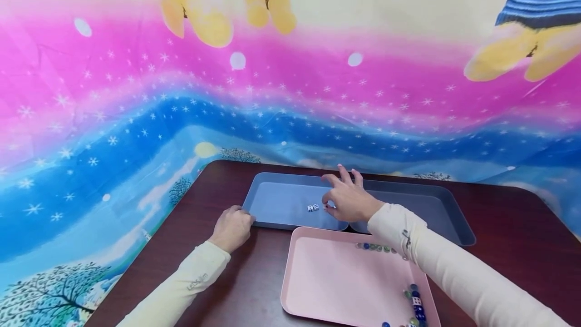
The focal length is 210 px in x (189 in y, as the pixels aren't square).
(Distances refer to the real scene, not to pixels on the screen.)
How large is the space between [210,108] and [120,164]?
0.268m

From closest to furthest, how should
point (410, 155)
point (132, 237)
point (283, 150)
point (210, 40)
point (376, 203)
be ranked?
point (376, 203)
point (210, 40)
point (132, 237)
point (410, 155)
point (283, 150)

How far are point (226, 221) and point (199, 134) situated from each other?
361mm

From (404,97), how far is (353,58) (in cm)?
14.1

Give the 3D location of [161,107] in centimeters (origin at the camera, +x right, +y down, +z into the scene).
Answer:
(-31.6, -15.5, 53.6)

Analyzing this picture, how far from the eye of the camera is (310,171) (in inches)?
29.02

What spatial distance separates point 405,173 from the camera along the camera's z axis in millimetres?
656

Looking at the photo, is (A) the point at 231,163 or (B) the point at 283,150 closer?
(B) the point at 283,150

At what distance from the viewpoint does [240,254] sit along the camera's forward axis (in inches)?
19.66

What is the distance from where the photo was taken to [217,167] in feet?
2.460

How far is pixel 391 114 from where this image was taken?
48.4 centimetres

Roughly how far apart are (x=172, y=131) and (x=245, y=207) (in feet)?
0.990

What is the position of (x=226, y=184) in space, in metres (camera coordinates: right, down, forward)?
(-0.205, 0.078, 0.726)

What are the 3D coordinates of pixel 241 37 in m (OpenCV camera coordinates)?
(-0.094, -0.292, 0.443)

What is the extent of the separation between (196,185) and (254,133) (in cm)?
27.5

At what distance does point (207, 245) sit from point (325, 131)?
400 mm

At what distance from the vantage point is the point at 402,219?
31.5 cm

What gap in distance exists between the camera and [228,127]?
2.000 ft

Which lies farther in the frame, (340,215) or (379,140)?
(379,140)

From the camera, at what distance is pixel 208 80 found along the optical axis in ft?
1.632

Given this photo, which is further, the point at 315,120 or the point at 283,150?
the point at 283,150

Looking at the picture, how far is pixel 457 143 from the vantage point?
542mm

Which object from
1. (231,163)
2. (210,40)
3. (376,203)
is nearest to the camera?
(376,203)
